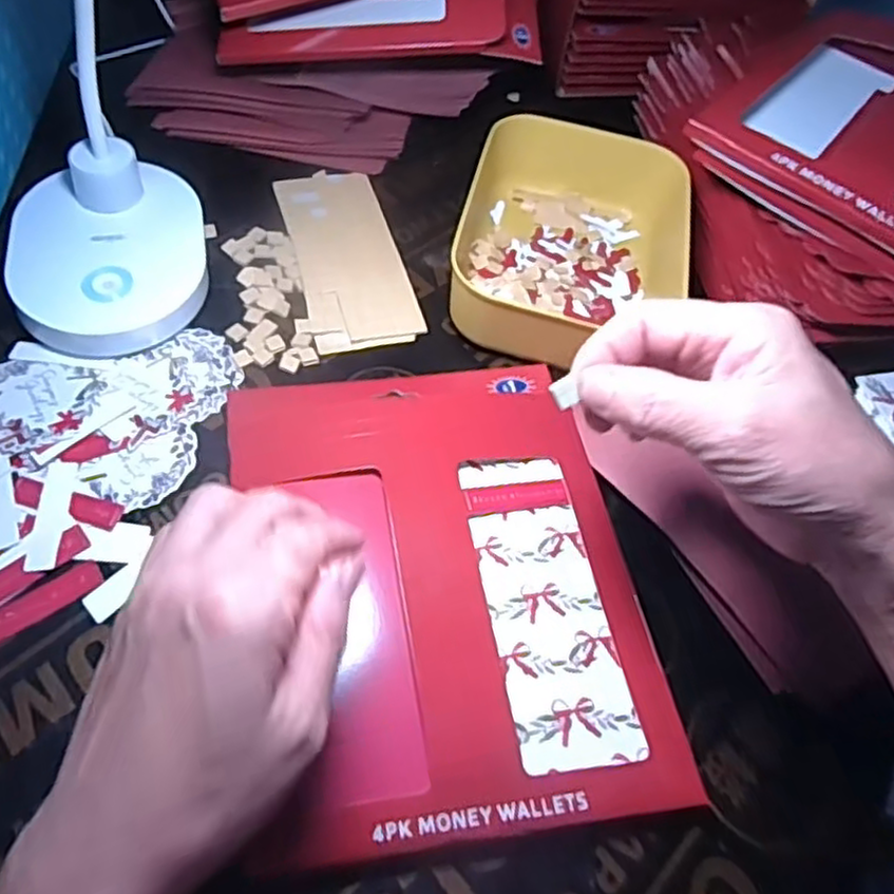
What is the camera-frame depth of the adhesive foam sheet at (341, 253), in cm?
50.8
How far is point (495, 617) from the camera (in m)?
0.357
